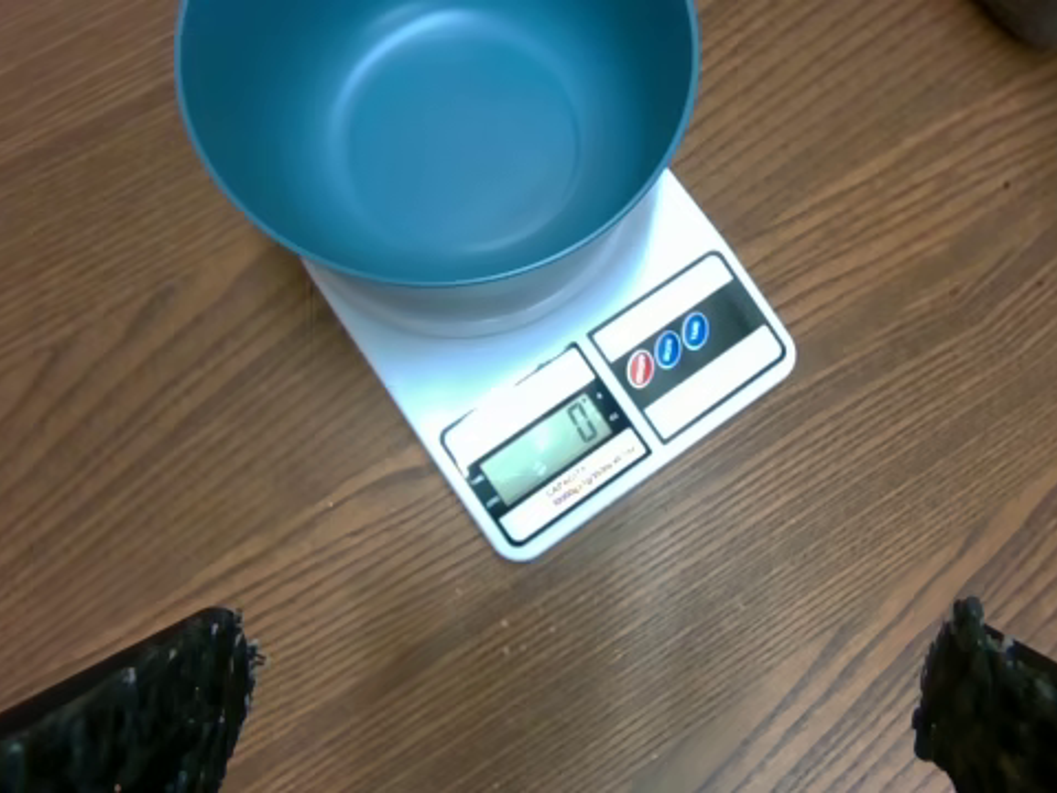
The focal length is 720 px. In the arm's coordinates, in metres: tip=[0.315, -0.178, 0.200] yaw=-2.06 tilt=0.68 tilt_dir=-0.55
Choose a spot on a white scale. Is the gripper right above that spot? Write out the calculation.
White scale: at (556, 406)
Spot straight below the gripper: (570, 589)
Offset right in the image ≈ -0.007 m
Offset up in the image ≈ 0.073 m
Image right, in the arm's axes = (cos(yaw), sin(yaw)) = (cos(-2.06), sin(-2.06)) = (-0.470, -0.883)
Image up, in the arm's axes = (-sin(yaw), cos(yaw)) = (0.883, -0.470)
Move = offset right * image right + offset up * image up = -0.007 * (-0.470, -0.883) + 0.073 * (0.883, -0.470) = (0.068, -0.028) m
Target = tip + move = (0.315, -0.178) + (0.068, -0.028) = (0.383, -0.206) m
Length of the move = sqrt(0.068^2 + (-0.028)^2) = 0.074 m
Lined up (within 0.02 m)? 0.074 >= 0.02, so no
